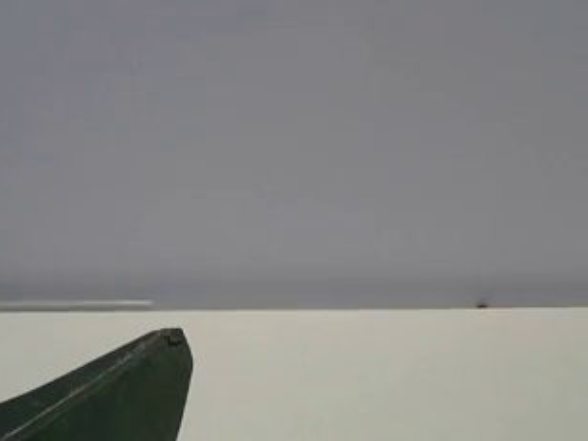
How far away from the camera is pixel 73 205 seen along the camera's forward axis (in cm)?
67.1

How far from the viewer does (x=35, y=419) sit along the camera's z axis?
0.340 ft

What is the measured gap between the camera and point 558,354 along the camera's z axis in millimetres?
647

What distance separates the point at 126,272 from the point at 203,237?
8.0cm

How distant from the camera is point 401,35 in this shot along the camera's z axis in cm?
57.5

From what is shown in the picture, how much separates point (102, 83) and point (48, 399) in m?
0.52

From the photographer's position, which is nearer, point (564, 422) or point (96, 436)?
point (96, 436)

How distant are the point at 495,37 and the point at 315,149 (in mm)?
171

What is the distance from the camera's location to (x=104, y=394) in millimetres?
118

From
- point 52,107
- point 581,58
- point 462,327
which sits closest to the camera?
point 581,58

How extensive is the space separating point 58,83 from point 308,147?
7.67 inches

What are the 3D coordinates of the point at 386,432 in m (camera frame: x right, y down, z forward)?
(0.073, 0.167, 0.580)

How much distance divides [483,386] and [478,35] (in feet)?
0.94

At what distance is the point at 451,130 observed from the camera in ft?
2.03

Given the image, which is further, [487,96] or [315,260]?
[315,260]

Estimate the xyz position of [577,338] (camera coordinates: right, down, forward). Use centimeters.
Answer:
(26.3, 10.9, 66.3)

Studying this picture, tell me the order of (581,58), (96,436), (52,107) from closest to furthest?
(96,436) < (581,58) < (52,107)

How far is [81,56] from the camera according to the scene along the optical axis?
597 mm

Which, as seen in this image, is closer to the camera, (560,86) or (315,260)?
(560,86)

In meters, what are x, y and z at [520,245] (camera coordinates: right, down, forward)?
(0.212, 0.023, 0.682)

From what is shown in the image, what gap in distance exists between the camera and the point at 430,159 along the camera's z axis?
63.5 centimetres

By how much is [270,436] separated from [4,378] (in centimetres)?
22.3

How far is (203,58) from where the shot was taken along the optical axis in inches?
23.34
